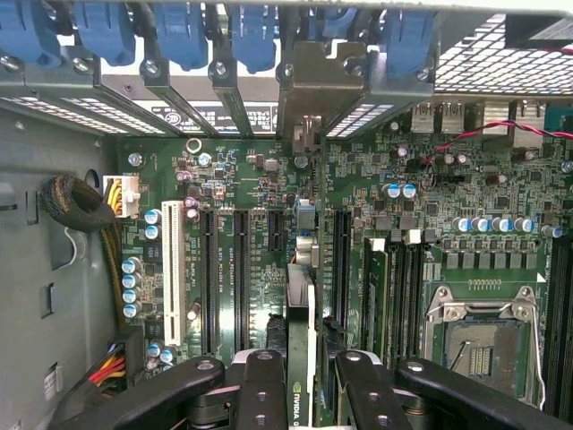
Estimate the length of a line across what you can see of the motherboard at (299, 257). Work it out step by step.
Real size ≈ 27.4 cm
Opposite edges: (122, 247), (550, 272)
Size in the image = √((550 − 122)² + (272 − 247)²) = 429 px
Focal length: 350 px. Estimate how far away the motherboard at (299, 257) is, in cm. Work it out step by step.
Depth = focal length × real size / size in the image = 350 × 27.4 / 429 = 22.4 cm
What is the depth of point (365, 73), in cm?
10.6
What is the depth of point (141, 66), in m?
0.103
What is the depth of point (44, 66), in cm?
10.0
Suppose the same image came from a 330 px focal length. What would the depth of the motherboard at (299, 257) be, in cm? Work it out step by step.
Depth = focal length × real size / size in the image = 330 × 27.4 / 429 = 21.1 cm
